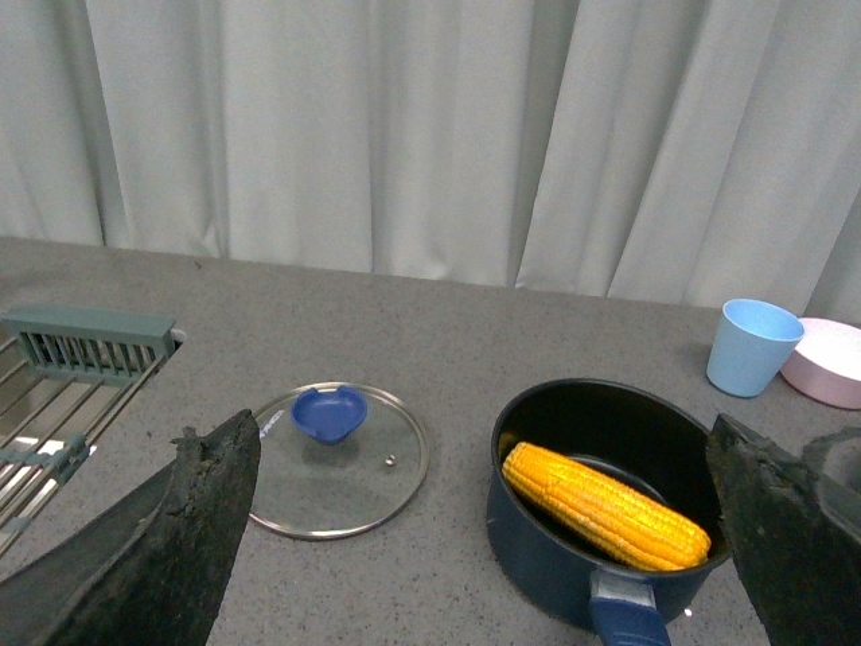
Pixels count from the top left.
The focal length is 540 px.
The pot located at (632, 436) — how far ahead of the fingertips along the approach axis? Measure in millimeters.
About 256 mm.
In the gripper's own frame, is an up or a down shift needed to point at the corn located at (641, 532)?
For pointing at the corn located at (641, 532), the required vertical shift in the gripper's own frame is down.
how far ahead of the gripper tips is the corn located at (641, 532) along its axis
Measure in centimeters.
About 14.9 cm along the axis.
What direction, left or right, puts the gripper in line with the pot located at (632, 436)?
right
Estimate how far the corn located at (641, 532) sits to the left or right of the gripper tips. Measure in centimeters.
12.3 cm to the right to line up with the corn located at (641, 532).
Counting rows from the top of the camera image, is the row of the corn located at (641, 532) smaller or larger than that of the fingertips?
The row number is larger for the corn located at (641, 532).
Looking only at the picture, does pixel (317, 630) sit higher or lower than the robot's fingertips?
Pixel (317, 630) is lower in the picture.
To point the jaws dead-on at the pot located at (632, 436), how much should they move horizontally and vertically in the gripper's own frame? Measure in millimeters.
To center the pot located at (632, 436) on the tool axis, the gripper moves 156 mm to the right and 226 mm down.
